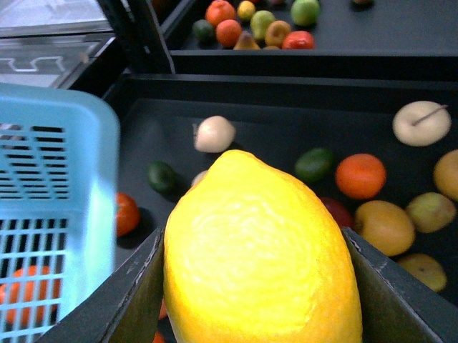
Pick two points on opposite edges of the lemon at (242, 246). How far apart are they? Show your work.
Actual span ≈ 5.3 cm
Endpoints: (164, 246), (346, 246)
Apparent span = 346 - 164 = 182 px
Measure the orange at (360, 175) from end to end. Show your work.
Actual span ≈ 8.1 cm
Endpoints: (360, 153), (360, 199)
Apparent span = 199 - 153 = 46 px
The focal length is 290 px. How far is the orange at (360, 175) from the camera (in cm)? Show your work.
Depth = focal length * actual span / apparent span = 290 * 8.1 / 46 = 51.1 cm
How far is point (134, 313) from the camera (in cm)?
6.8
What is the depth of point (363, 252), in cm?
8.0
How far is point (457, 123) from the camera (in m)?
0.582
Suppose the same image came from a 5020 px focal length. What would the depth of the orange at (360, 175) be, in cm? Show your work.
Depth = focal length * actual span / apparent span = 5020 * 8.1 / 46 = 884.0 cm
